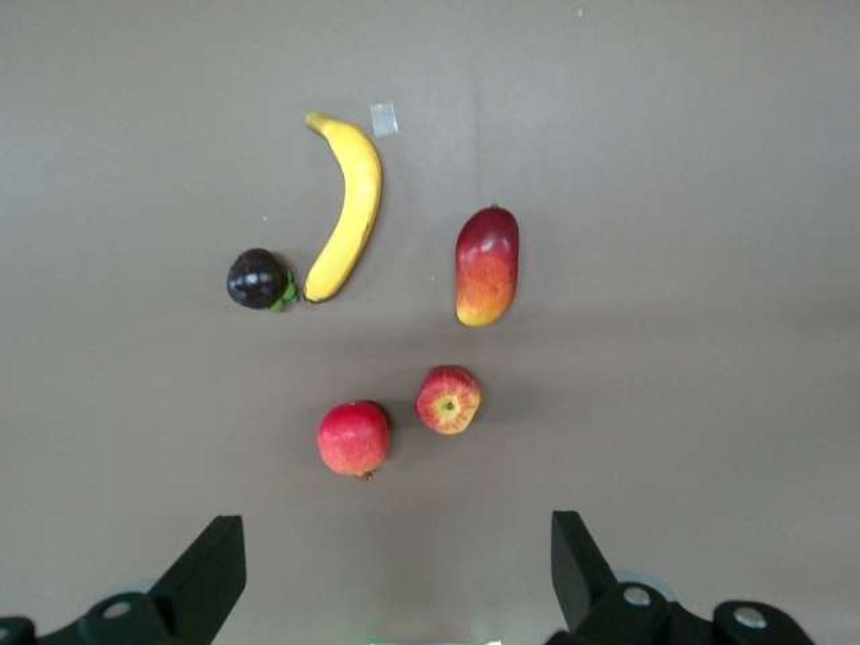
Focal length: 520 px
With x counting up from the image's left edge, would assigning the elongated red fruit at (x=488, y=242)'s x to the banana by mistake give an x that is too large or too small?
Too large.

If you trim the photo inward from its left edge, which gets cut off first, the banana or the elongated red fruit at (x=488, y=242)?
The banana.

